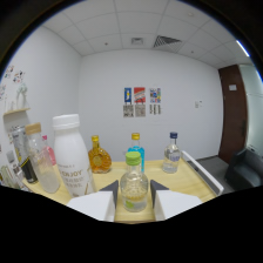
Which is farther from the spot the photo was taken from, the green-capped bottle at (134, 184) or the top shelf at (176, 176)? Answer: the top shelf
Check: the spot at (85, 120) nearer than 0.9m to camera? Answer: no
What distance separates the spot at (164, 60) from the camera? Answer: 1.65m
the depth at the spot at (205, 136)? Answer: 1.98m
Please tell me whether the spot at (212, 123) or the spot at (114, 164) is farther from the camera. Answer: the spot at (212, 123)
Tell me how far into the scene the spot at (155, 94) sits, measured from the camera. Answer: 1.81m
